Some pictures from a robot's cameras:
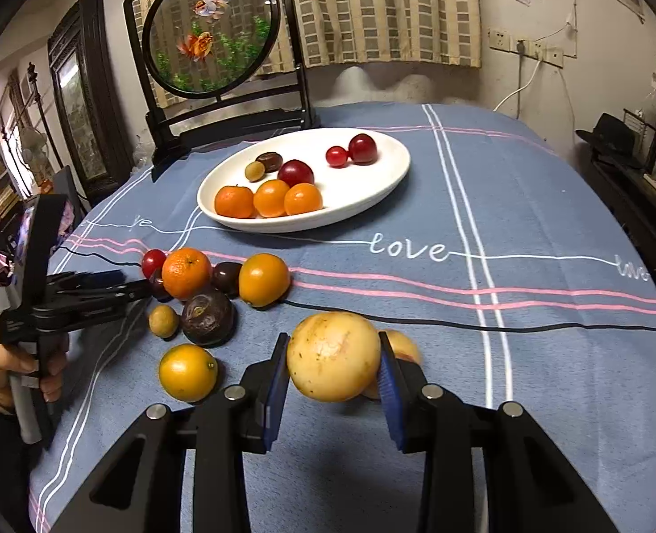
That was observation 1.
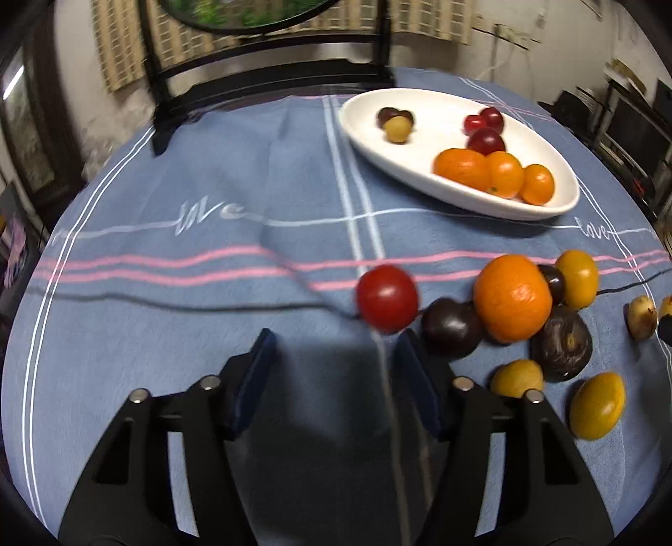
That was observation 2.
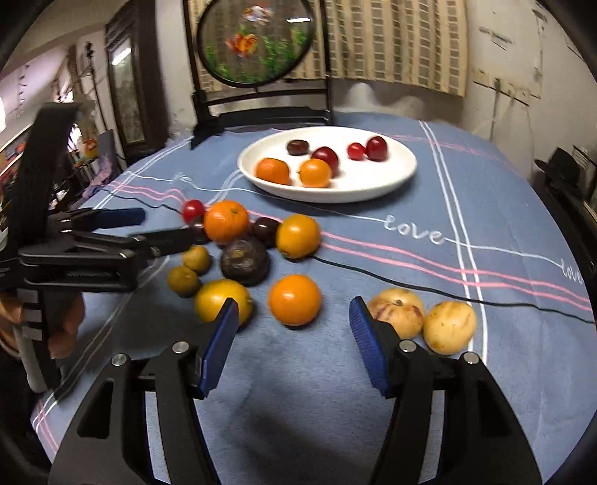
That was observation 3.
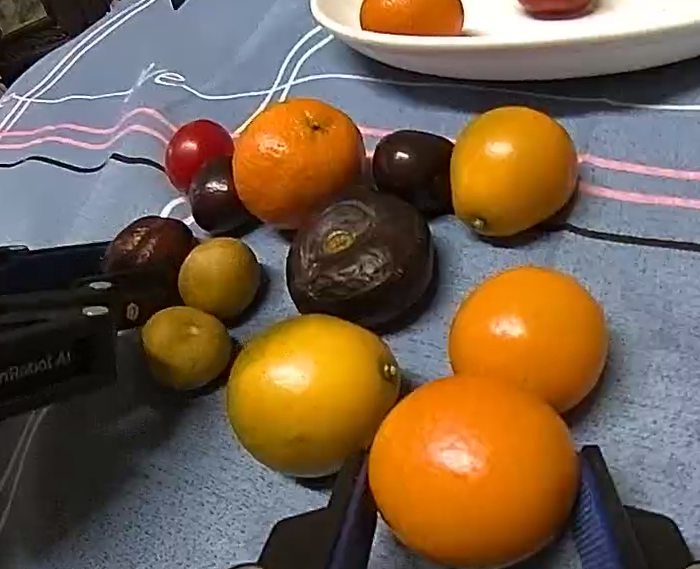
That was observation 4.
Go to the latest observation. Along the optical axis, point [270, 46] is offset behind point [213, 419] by 17 centimeters.
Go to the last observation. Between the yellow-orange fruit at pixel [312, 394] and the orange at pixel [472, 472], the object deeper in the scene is the yellow-orange fruit.
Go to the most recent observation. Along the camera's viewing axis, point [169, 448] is 17 centimeters out.
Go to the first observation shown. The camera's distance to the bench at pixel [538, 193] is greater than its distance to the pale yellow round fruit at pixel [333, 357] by 15 centimeters.
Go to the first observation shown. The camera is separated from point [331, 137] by 38 centimeters.
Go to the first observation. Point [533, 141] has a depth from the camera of 34 centimeters.
